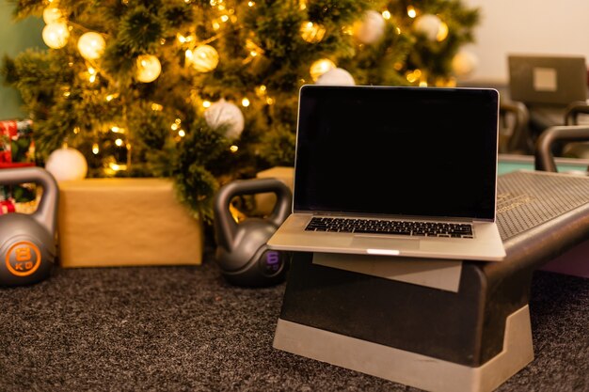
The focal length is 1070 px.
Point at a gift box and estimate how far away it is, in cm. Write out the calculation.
Location: (125, 224)
Endpoints: (59, 216), (202, 233)
Apparent span = √((202 - 59)² + (233 - 216)²) = 144 px
True span ≈ 33.1 cm
Depth = focal length × true span / apparent span = 1070 × 33.1 / 144 = 246.0 cm
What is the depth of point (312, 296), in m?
1.959
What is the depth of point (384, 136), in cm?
197.4
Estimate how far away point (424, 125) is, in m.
1.959
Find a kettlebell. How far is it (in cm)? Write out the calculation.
Location: (250, 235)
Endpoints: (249, 286), (251, 179)
Apparent span = √((251 - 249)² + (286 - 179)²) = 107 px
True span ≈ 23.2 cm
Depth = focal length × true span / apparent span = 1070 × 23.2 / 107 = 232.0 cm
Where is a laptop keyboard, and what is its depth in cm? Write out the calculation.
Location: (390, 227)
Endpoints: (307, 225), (470, 230)
Apparent span = √((470 - 307)² + (230 - 225)²) = 163 px
True span ≈ 29.2 cm
Depth = focal length × true span / apparent span = 1070 × 29.2 / 163 = 191.7 cm
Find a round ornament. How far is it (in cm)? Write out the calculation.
Location: (67, 164)
Endpoints: (47, 161), (87, 167)
Apparent span = √((87 - 47)² + (167 - 161)²) = 40 px
True span ≈ 9.3 cm
Depth = focal length × true span / apparent span = 1070 × 9.3 / 40 = 248.8 cm
